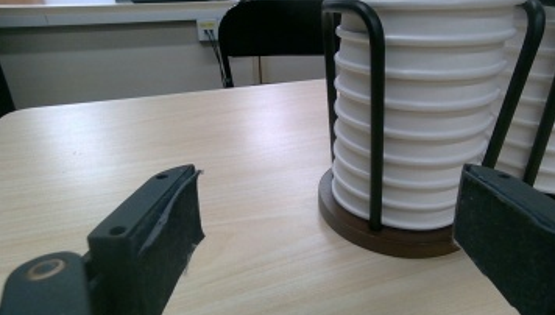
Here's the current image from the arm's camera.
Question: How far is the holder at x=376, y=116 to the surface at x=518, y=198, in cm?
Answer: Approximately 9.0 centimeters.

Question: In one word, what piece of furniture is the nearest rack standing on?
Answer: Table

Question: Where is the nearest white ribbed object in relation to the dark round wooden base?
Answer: The white ribbed object is on top of the dark round wooden base.

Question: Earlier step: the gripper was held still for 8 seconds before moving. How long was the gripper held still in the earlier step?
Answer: 8 seconds

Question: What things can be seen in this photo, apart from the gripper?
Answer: White ribbed stacks in black-framed racks, a table, a black chair and a wall outlet

